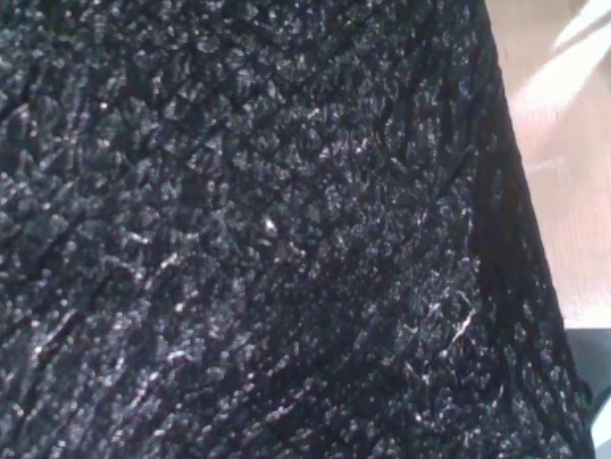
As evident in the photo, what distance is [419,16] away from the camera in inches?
12.24

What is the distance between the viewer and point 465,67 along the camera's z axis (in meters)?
0.306

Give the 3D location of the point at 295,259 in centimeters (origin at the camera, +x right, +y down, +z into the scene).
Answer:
(-0.2, 0.8, 25.3)

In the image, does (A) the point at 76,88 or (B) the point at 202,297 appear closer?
(B) the point at 202,297

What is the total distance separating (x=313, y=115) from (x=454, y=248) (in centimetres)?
5.5

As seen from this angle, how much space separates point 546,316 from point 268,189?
83 mm

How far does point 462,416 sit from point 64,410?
98mm

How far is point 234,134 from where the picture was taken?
26.9 centimetres

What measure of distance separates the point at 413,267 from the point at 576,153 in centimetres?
16.8

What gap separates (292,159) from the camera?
10.59 inches

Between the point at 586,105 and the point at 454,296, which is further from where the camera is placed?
the point at 586,105

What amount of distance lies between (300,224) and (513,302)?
61 millimetres

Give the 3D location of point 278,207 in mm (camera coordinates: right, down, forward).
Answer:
(-7, -6, 260)

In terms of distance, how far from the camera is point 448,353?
0.825ft

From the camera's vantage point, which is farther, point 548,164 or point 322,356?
point 548,164

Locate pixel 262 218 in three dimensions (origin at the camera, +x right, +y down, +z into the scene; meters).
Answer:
(-0.011, -0.003, 0.257)

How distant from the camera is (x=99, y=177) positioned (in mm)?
253

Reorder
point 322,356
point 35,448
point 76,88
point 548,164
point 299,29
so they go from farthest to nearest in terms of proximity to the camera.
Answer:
point 548,164
point 299,29
point 76,88
point 322,356
point 35,448

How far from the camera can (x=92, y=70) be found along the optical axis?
0.270 metres

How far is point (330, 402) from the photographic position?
0.781 feet

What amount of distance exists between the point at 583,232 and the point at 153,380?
0.710 ft

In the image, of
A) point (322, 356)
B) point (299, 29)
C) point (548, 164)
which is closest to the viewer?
point (322, 356)

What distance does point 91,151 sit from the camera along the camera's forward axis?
25.7 cm
